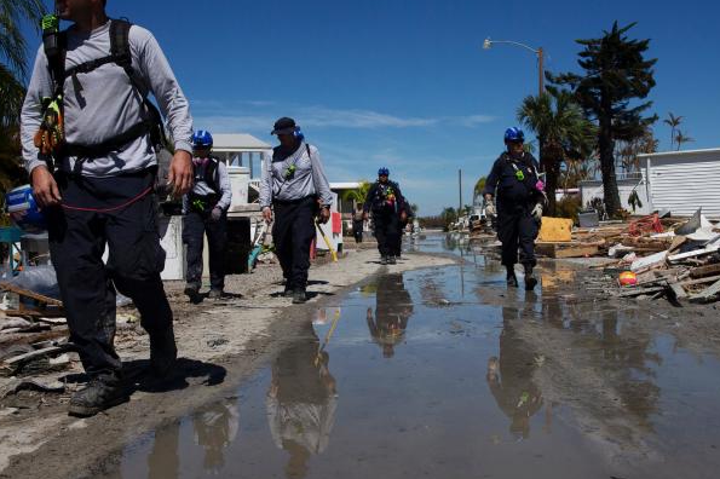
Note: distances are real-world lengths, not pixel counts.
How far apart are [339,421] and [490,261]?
39.8 feet

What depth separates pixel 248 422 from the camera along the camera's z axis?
3.39 meters

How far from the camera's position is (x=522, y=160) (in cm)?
893

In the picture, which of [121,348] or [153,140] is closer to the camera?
[153,140]

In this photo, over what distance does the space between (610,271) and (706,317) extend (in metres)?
5.29

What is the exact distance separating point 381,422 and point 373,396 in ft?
1.65

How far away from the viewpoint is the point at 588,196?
155 feet

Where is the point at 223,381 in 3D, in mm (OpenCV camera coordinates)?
(-806, 842, 4267)

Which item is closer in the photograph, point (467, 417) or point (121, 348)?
point (467, 417)

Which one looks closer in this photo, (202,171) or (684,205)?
(202,171)

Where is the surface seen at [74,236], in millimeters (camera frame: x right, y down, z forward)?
(-1431, -14, 3664)

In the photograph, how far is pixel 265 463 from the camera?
2822 mm

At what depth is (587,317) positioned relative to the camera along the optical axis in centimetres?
646

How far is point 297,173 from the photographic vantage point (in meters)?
8.07

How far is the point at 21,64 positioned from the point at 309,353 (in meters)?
8.15

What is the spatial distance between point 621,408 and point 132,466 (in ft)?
7.42

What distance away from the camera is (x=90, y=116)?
372 cm

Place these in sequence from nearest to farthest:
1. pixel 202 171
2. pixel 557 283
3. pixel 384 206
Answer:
pixel 202 171, pixel 557 283, pixel 384 206

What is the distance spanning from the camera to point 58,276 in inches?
146

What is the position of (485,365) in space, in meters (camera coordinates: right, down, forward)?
(0.79, 0.80, 4.48)

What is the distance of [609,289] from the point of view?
8.82m

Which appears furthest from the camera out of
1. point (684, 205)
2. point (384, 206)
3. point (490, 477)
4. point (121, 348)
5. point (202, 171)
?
point (684, 205)

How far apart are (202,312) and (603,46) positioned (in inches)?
1606
